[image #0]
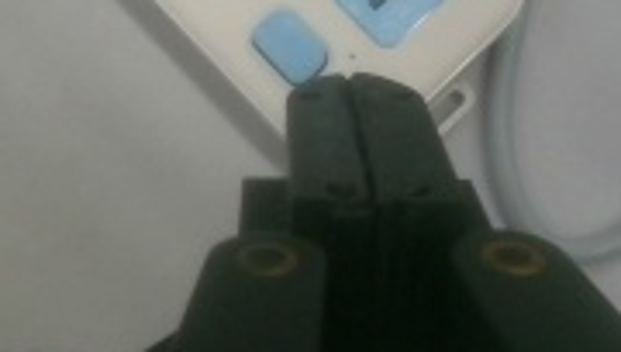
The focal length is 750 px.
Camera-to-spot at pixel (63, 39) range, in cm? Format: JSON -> {"estimate_cm": 20.8}
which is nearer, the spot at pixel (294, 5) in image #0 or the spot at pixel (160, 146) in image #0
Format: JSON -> {"estimate": "spot at pixel (294, 5) in image #0"}
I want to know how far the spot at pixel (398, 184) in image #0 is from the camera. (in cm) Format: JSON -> {"estimate_cm": 8.8}
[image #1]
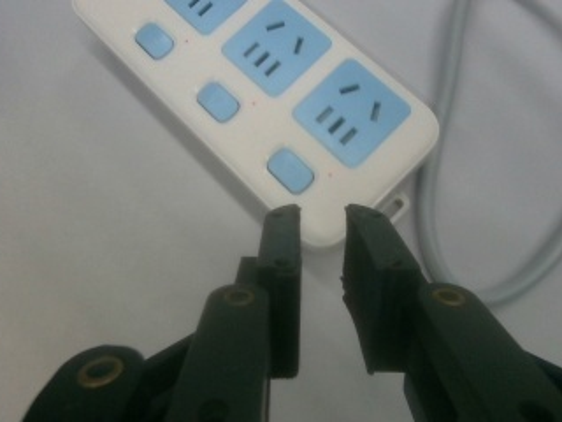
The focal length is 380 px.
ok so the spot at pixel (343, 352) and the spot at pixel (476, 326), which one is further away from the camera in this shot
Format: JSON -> {"estimate": "spot at pixel (343, 352)"}
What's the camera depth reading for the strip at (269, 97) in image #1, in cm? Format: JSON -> {"estimate_cm": 15.2}
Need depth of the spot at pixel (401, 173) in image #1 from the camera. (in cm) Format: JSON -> {"estimate_cm": 14.1}
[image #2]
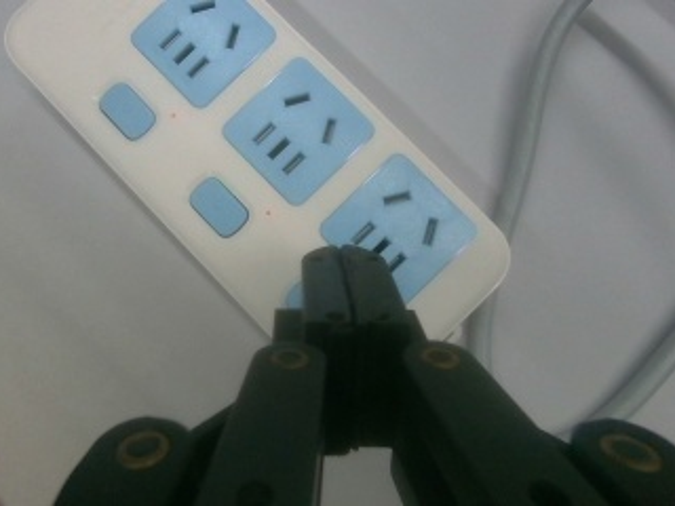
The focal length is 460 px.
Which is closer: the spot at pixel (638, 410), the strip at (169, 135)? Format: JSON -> {"estimate": "strip at (169, 135)"}
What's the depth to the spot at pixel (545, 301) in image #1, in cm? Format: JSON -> {"estimate_cm": 15.2}
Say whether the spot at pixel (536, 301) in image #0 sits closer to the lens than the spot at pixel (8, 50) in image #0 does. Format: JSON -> {"estimate": true}
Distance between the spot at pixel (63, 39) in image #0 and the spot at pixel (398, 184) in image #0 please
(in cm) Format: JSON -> {"estimate_cm": 15.0}
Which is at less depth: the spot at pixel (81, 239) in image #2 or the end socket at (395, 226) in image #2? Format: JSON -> {"estimate": "end socket at (395, 226) in image #2"}
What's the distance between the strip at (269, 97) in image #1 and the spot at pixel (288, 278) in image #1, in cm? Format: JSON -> {"estimate_cm": 9.7}
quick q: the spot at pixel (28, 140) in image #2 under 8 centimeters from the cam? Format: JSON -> {"estimate": false}
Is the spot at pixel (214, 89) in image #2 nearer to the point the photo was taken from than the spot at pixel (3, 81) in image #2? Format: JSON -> {"estimate": true}
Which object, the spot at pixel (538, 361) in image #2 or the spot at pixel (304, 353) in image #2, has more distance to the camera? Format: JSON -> {"estimate": "spot at pixel (538, 361) in image #2"}
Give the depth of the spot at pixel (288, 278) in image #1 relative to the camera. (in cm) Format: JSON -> {"estimate_cm": 7.5}
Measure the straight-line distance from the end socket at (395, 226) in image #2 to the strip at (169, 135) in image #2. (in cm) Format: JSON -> {"estimate_cm": 7.4}
